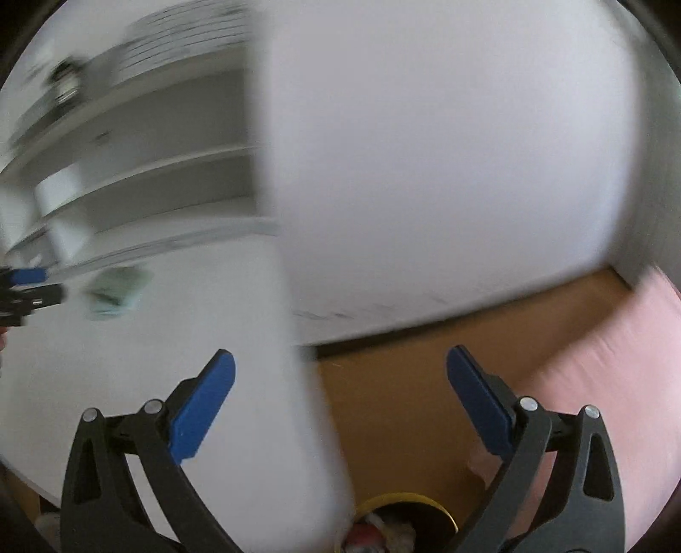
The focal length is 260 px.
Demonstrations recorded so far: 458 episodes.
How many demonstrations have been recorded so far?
458 episodes.
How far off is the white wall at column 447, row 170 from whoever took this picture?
63.1 cm.
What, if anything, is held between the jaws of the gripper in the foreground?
The gripper in the foreground is not holding anything.
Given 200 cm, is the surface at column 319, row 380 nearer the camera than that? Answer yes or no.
Yes.
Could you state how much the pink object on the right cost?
The price of the pink object cannot be determined from the photo.
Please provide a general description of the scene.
The photo shows a slightly blurred indoor scene with a white table and shelving on the left, a pale wall behind and a brown floor. A pink, cushion-like object lies on the right, and a yellow-rimmed container is visible at the bottom. Two gripper jaws with blue pads extend into the foreground, and part of another similar device appears at the left edge.
